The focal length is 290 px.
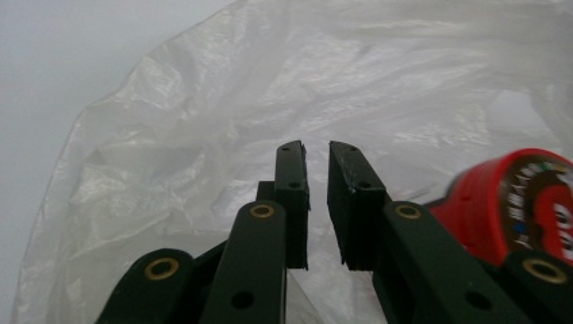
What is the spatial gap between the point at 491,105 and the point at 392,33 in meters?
0.095

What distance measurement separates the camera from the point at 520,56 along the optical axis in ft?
0.874

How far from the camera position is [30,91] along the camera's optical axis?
0.141 m

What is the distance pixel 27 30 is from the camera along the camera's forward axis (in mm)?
152

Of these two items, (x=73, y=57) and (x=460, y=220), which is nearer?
(x=460, y=220)

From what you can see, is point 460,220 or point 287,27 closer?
point 460,220

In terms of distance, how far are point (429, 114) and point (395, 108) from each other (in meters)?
0.027

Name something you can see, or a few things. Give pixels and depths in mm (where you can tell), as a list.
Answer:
- crumpled bag (270, 88)
- red can (520, 203): 86 mm

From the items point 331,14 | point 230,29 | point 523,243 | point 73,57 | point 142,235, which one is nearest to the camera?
point 523,243

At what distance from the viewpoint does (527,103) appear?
240 millimetres

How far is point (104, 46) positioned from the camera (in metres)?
0.159

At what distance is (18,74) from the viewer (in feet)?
0.468

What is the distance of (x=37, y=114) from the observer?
13.8 centimetres

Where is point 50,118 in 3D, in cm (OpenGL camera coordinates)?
(-11.2, 2.1, -13.8)

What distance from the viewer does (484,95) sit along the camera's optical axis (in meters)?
0.230

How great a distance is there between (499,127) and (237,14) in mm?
203

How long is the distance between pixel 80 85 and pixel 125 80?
21mm

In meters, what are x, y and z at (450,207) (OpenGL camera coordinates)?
(0.055, -0.015, -0.098)
